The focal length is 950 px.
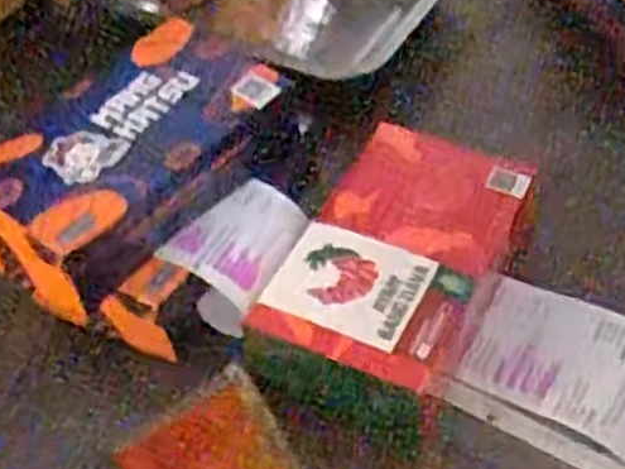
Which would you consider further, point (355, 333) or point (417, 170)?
point (417, 170)

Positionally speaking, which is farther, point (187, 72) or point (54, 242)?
point (187, 72)

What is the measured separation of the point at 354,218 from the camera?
561 mm

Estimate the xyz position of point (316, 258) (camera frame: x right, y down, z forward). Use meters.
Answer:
(0.002, 0.014, 0.549)

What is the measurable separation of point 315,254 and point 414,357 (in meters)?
0.088

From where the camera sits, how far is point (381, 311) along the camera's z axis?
1.716 feet

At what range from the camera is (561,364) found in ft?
1.777

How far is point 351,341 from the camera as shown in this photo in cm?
51.5

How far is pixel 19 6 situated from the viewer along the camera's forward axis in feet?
2.656

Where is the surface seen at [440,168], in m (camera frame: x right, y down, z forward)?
(0.077, -0.040, 0.574)

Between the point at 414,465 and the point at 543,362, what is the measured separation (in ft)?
0.324

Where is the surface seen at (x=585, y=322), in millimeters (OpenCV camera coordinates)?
(160, 52, 551)

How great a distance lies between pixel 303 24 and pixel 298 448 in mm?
369

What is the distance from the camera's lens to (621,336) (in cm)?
54.3

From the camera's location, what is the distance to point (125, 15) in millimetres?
760

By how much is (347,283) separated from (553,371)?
0.129 metres

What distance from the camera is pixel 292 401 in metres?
0.533

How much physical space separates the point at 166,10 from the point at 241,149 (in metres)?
0.269

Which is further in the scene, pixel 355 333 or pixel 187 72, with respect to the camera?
pixel 187 72

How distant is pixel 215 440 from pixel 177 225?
0.402 ft

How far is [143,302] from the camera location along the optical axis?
563 millimetres
